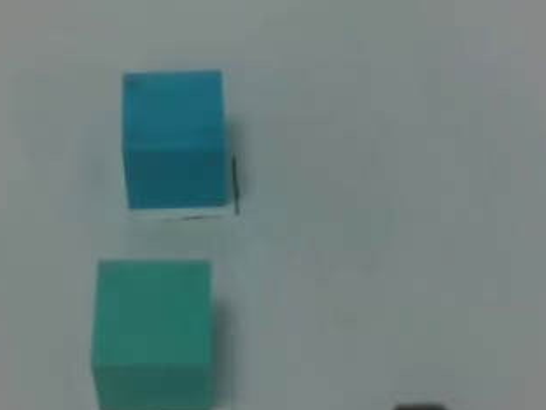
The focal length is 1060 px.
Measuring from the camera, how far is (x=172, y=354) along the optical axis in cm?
35.7

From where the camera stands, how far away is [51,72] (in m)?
0.48

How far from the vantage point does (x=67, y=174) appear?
448 mm

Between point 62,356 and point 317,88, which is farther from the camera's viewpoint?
point 317,88

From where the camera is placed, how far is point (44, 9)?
50.8 cm

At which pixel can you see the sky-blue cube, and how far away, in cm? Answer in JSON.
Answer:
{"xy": [175, 137], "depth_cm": 40.9}

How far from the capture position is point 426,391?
0.40 m

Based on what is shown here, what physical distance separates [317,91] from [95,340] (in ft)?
0.59

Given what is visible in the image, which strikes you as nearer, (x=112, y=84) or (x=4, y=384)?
(x=4, y=384)

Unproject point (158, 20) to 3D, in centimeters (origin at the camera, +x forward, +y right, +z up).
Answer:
(50.8, -5.5, 8.8)

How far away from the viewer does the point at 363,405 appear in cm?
39.1

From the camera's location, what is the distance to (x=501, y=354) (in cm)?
40.7

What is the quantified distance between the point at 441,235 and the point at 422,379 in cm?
6.7

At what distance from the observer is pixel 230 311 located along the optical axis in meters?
0.41

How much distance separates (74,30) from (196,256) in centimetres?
14.2

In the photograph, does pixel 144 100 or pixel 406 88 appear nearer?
pixel 144 100

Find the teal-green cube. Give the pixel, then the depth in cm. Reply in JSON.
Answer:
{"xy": [153, 335], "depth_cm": 36.0}

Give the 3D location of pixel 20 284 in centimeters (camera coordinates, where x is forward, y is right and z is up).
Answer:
(41.4, -9.9, -3.1)

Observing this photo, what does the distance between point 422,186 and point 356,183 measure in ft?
0.09
